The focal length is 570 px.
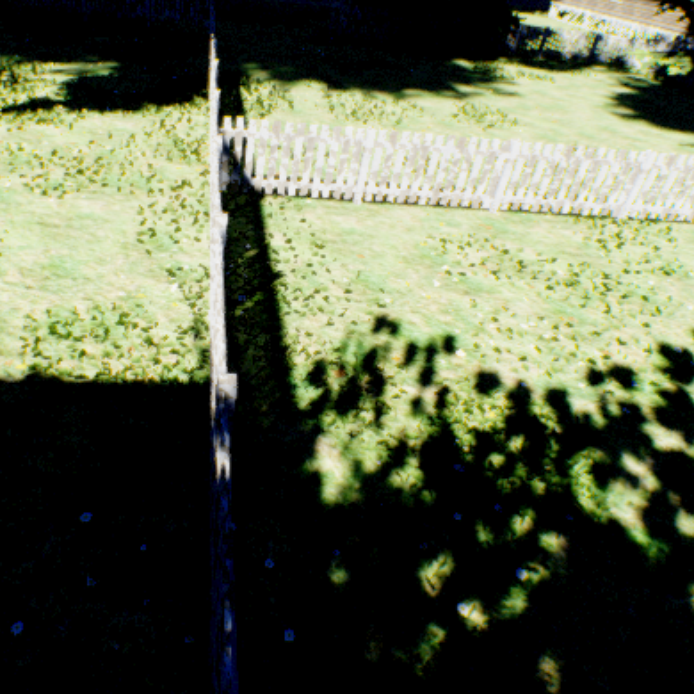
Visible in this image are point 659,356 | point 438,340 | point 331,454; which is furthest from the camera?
point 659,356

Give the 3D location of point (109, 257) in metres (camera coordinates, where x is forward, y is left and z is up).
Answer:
(7.04, 3.13, 1.18)

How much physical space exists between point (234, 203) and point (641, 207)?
7458mm

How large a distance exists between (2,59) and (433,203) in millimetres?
13529

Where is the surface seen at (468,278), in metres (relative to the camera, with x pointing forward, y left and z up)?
(8.29, -1.67, 1.01)

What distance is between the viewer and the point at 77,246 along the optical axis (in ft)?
23.3

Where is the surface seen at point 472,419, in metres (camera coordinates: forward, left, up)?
(5.98, -1.19, -0.67)

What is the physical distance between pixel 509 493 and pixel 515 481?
23cm

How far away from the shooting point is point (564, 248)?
31.9 ft

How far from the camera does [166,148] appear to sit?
1035cm

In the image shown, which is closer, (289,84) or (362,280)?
(362,280)

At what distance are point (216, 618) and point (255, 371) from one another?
9.90ft

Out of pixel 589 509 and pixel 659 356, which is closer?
pixel 589 509

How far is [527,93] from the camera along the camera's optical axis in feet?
63.8

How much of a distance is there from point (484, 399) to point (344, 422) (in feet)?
5.36

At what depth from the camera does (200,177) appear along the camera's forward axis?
9.55 m

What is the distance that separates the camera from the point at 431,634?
4235 millimetres

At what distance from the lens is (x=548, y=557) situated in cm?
494

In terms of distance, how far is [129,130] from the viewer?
1079cm

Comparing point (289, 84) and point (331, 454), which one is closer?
point (331, 454)

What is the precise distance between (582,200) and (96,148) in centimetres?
893

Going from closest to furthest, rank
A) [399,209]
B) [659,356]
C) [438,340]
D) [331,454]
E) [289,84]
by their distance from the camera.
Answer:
1. [331,454]
2. [438,340]
3. [659,356]
4. [399,209]
5. [289,84]

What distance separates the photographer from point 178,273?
23.1 ft
